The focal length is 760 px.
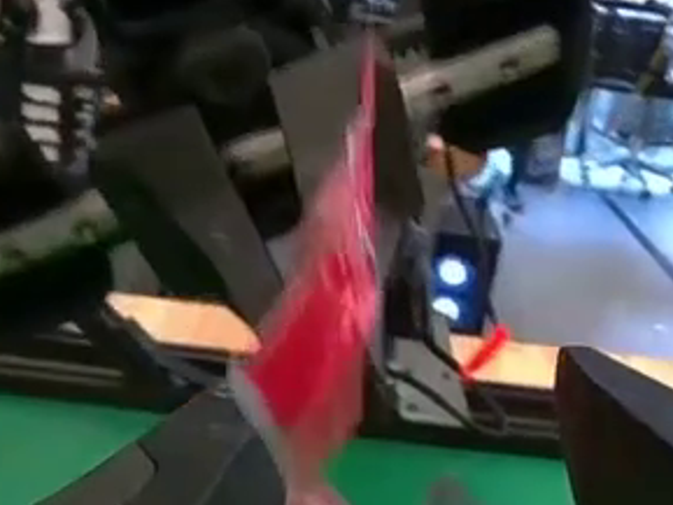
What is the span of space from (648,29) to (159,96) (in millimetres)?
3664

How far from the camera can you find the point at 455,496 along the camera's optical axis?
378 millimetres

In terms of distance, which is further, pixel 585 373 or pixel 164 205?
pixel 164 205

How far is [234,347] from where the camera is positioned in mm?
611

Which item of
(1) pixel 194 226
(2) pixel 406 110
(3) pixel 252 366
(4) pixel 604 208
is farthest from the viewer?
(4) pixel 604 208

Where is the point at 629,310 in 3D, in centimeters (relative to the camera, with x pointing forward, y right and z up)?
(292.8, 115.9, -22.9)

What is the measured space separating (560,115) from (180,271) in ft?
0.370

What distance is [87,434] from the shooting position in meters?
0.514

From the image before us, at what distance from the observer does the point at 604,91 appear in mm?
3796

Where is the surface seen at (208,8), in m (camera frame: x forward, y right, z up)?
(0.192, -0.032, 0.061)

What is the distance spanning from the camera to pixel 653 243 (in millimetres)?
3746

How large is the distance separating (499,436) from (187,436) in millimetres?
492

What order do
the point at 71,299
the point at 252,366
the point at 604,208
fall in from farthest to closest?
the point at 604,208 > the point at 71,299 > the point at 252,366

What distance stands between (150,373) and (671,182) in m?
3.883

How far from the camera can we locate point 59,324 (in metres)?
0.221

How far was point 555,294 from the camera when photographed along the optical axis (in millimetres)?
2998

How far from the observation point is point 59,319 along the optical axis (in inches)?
8.68

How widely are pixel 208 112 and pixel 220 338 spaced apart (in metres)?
0.454

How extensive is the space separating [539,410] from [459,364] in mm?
70

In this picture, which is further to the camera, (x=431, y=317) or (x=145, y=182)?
(x=431, y=317)

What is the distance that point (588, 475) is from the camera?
94mm

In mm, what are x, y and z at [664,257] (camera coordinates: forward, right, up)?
(3575, 1587, -22)

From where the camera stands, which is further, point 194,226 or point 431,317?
point 431,317
